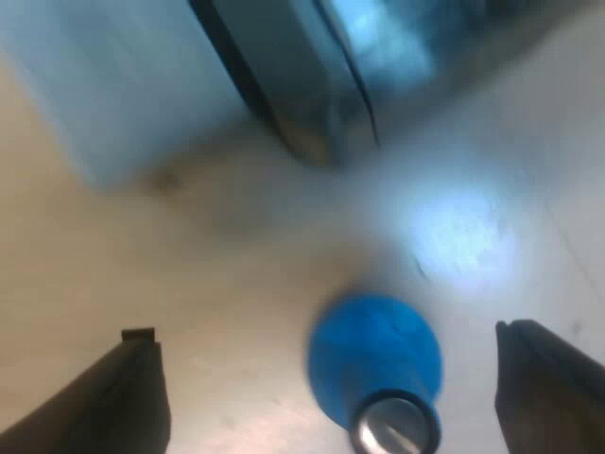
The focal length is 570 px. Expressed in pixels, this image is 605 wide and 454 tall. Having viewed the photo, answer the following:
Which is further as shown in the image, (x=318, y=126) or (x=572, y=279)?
(x=572, y=279)

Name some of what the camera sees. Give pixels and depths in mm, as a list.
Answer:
- blue tamper (373, 355): 182 mm
- pale blurred block (113, 85): 150 mm

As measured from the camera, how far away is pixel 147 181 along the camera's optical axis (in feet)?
0.67

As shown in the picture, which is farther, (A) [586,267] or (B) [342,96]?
(A) [586,267]

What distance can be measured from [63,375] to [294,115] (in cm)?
13.5

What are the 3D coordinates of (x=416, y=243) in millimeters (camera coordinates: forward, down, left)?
(208, 1, -39)

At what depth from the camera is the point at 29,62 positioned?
0.489 ft

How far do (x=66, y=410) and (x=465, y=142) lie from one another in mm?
159

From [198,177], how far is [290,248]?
0.137 ft

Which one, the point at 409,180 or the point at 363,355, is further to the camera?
the point at 409,180

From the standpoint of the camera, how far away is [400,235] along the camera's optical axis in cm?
20.8

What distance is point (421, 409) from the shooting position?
0.15m

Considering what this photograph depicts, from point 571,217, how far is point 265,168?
0.11 m

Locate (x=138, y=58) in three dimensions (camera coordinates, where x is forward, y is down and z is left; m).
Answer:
(0.148, -0.047, 0.044)

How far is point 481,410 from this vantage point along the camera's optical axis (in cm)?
21.7

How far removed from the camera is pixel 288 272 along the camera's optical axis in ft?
0.69

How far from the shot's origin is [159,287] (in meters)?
0.21

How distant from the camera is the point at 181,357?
0.705 ft
